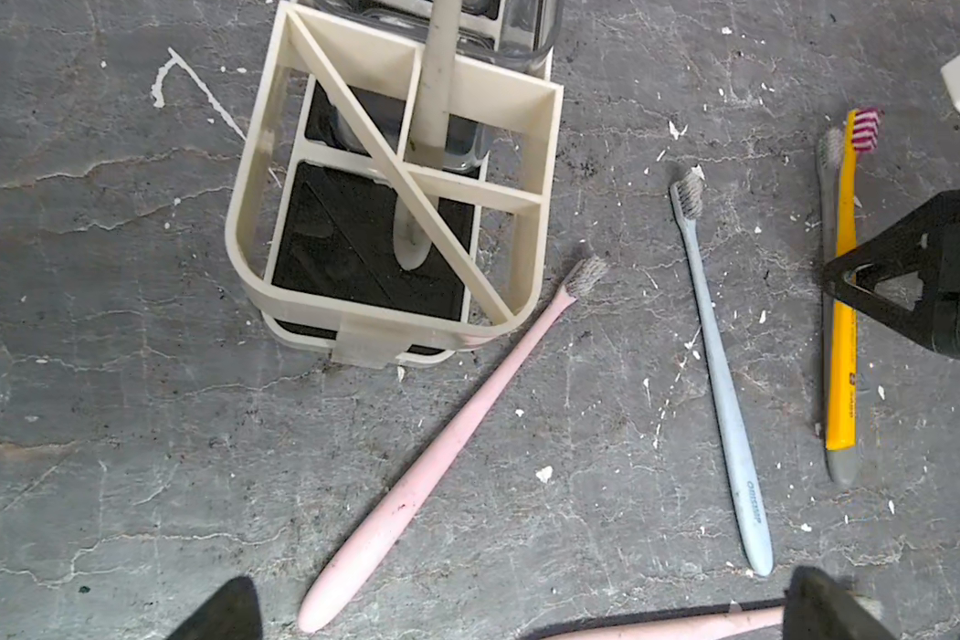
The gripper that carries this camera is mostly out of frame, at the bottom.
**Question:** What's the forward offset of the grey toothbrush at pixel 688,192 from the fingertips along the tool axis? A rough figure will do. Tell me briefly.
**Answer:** It's 0.24 metres.

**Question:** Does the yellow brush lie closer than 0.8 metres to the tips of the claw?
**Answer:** yes

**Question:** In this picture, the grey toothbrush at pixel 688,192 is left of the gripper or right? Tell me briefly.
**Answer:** Easy: right.

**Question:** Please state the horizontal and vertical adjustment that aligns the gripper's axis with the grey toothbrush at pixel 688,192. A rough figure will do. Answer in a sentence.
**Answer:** It's 0.08 metres right and 0.02 metres down in the gripper's frame.

